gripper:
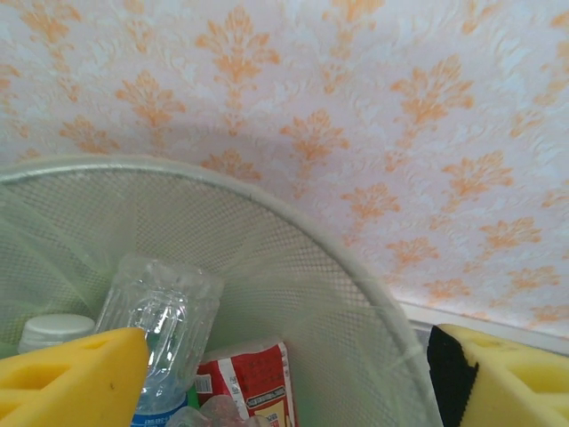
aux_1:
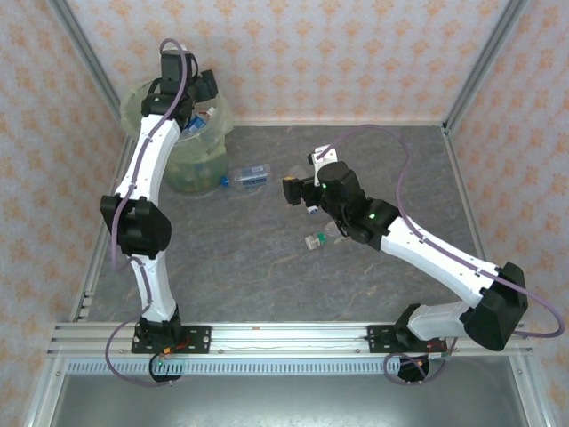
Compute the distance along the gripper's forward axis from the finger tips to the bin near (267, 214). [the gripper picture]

89 mm

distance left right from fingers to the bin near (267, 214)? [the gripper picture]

9 mm to the left

